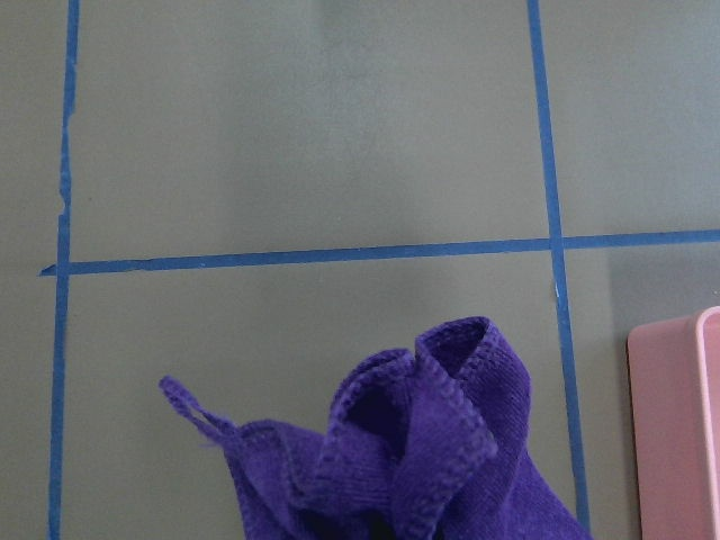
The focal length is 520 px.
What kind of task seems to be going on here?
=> Handling a purple cloth
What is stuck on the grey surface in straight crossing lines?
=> Blue tape
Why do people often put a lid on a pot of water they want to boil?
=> The lid traps heat, so the water boils sooner.
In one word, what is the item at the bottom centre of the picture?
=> Cloth
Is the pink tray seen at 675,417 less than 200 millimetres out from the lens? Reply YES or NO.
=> NO
